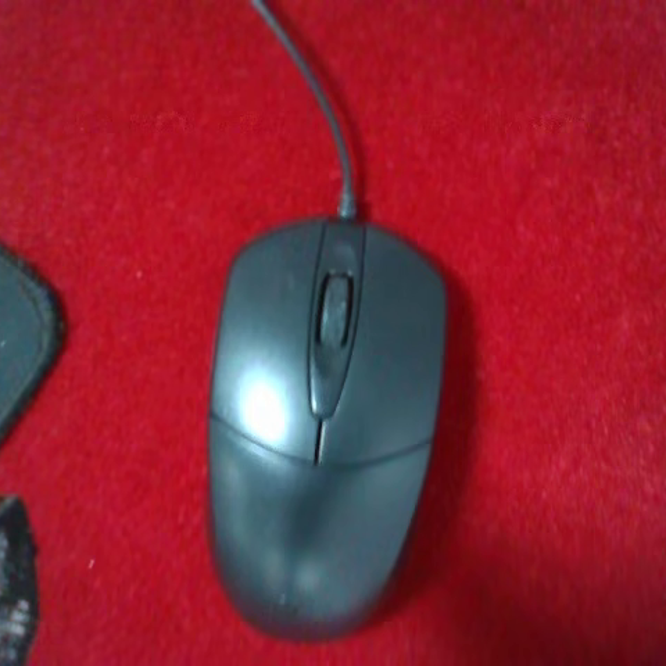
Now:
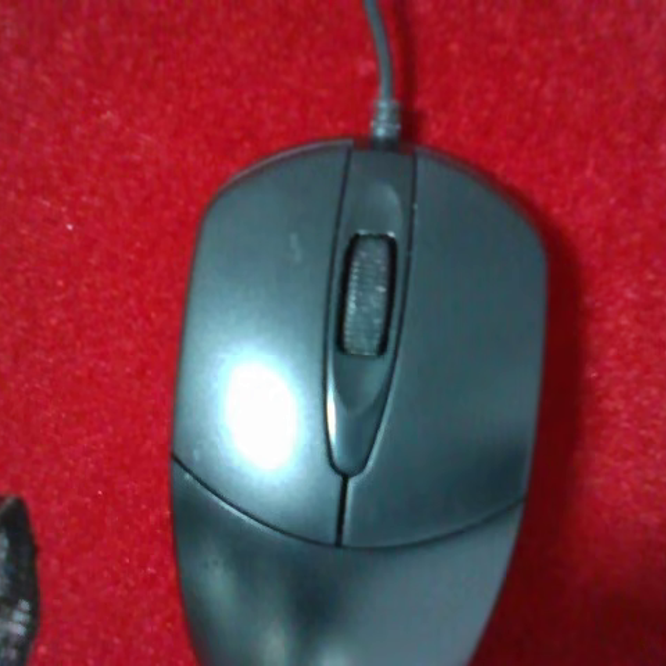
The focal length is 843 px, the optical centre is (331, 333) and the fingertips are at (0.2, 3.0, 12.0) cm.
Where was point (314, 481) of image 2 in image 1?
[301, 422]
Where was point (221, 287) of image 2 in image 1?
[243, 306]
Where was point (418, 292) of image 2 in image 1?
[366, 308]
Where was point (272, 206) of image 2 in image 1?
[275, 257]
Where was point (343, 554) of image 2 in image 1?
[318, 471]
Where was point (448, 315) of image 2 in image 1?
[385, 322]
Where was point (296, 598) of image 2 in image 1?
[287, 503]
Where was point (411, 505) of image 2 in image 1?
[362, 437]
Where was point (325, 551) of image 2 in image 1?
[307, 469]
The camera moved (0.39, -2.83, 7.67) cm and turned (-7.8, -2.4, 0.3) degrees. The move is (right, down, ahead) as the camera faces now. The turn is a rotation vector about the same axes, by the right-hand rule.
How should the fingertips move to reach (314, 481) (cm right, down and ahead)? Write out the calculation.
Match in image 1: (301, 422)
Lens distortion: small
With the camera's turn undone = (301, 422) rotated by (7.8, 2.4, -0.3) degrees = (337, 307)
Parallax in y = 307 - 481 = -174 px
Pixels from centre = 307 - 333 = -26 px
Depth = (focal length × move down - pixels from centre × move ahead) / parallax = (843 × (-2.83) - (-26) × 7.67) / (-174) = (-2385.69 - (-199.42)) / (-174) = -2186.27 / (-174) = 12.6 cm
Right of the camera = (x - centre x) × depth / focal length = (314 - 331) × 12.6 / 843 = -0.3 cm
Down from the camera = (y - centre y) × depth / focal length = (481 - 333) × 12.6 / 843 = 2.2 cm
Offset = (right, down, depth) - fingertips = (-0.3, 2.2, 12.6) - (0.2, 3.0, 12.0) = (-0.5, -0.8, 0.6) cm
Would closing now pinch that exact spot? maybe
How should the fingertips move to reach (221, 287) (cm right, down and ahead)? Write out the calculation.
Match in image 1: (243, 306)
Lens distortion: small
With the camera's turn undone = (243, 306) rotated by (7.8, 2.4, -0.3) degrees = (277, 191)
Parallax in y = 191 - 287 = -96 px
Pixels from centre = 191 - 333 = -142 px
Depth = (focal length × move down - pixels from centre × move ahead) / parallax = (843 × (-2.83) - (-142) × 7.67) / (-96) = (-2385.69 - (-1089.14)) / (-96) = -1296.55 / (-96) = 13.5 cm
Right of the camera = (x - centre x) × depth / focal length = (221 - 331) × 13.5 / 843 = -1.8 cm
Down from the camera = (y - centre y) × depth / focal length = (287 - 333) × 13.5 / 843 = -0.7 cm
Offset = (right, down, depth) - fingertips = (-1.8, -0.7, 13.5) - (0.2, 3.0, 12.0) = (-2.0, -3.7, 1.5) cm
Would closing now pinch that exact spot? no
